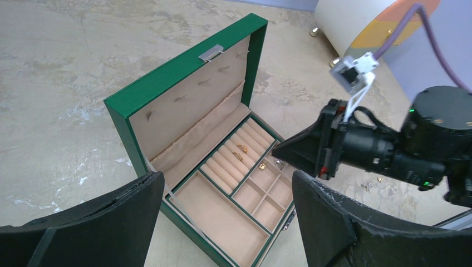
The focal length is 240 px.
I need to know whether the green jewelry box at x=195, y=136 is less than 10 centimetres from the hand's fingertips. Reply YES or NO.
NO

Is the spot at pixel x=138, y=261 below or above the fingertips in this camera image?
below

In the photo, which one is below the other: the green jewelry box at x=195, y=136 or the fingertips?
the fingertips

